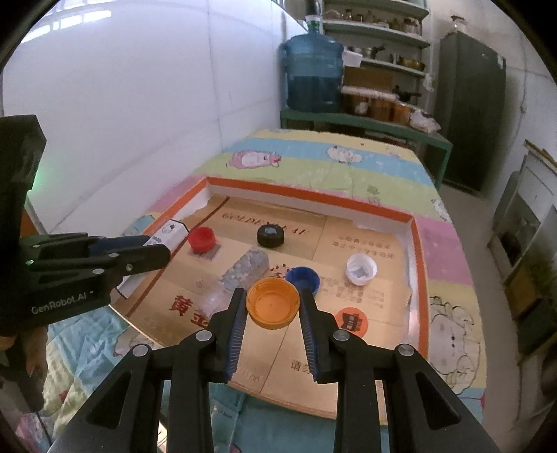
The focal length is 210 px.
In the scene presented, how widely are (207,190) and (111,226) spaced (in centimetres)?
16.7

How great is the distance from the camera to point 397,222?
9.24 inches

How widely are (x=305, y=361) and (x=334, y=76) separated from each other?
3.376ft

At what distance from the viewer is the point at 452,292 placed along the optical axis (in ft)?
0.574

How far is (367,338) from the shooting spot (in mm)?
153

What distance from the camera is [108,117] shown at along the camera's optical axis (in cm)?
20.1

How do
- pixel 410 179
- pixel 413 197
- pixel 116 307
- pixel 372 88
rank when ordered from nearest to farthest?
1. pixel 116 307
2. pixel 413 197
3. pixel 410 179
4. pixel 372 88

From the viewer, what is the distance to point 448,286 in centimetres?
18.2

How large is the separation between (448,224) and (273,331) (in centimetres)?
31.2

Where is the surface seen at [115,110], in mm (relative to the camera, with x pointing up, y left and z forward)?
(188, 234, 206)

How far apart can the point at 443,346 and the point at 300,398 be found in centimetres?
14.1

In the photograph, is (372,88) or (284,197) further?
(372,88)

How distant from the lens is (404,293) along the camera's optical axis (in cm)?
17.9

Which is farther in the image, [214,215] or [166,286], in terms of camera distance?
[214,215]

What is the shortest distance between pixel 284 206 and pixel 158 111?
0.927 feet

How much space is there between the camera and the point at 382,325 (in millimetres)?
159

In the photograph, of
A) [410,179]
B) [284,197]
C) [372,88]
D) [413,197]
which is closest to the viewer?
[284,197]

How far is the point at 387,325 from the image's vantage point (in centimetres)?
15.9

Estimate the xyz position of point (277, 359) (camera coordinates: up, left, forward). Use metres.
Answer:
(-0.094, -0.002, 0.148)

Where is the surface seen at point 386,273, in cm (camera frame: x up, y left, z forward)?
(-3.6, -11.5, 19.9)

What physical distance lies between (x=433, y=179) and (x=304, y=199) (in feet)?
6.233

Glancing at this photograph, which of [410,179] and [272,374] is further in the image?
[410,179]

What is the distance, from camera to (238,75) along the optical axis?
478 mm
